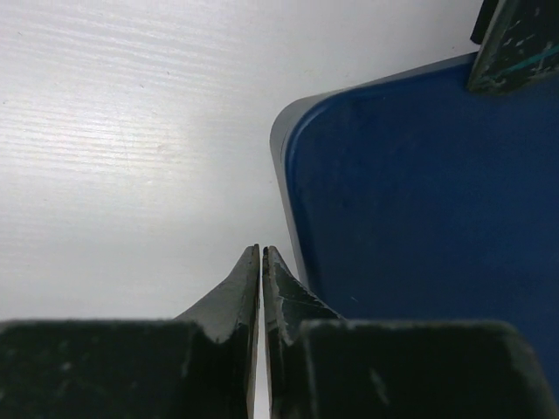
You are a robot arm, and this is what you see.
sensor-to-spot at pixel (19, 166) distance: 18.5 centimetres
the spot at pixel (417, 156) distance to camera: 13.0 centimetres
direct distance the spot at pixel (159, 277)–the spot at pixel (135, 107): 9.3 centimetres
